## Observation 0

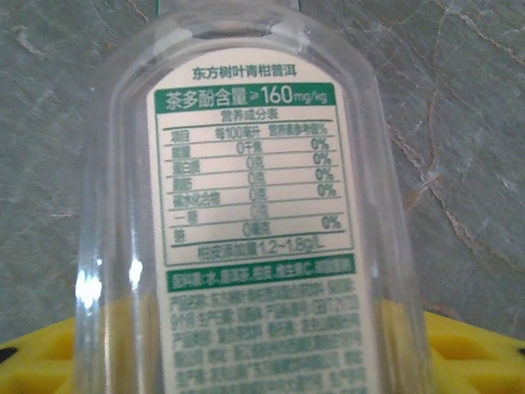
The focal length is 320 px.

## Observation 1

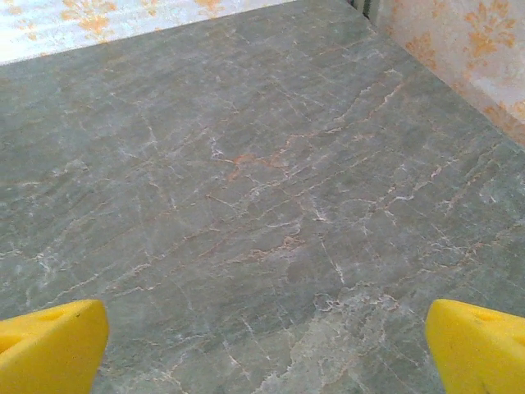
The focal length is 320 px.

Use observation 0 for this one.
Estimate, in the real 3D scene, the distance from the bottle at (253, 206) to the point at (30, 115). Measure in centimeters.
I get 10.1 centimetres.
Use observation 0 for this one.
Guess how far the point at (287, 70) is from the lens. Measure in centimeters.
Approximately 5.4 centimetres.
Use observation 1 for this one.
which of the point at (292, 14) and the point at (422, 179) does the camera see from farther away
Probably the point at (292, 14).
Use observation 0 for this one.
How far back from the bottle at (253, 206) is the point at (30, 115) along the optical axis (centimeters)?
It's 5.8 centimetres deeper.
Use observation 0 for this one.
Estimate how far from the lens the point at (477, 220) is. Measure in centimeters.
Around 11.5 centimetres.
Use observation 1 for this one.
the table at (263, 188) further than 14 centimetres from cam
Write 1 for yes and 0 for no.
1
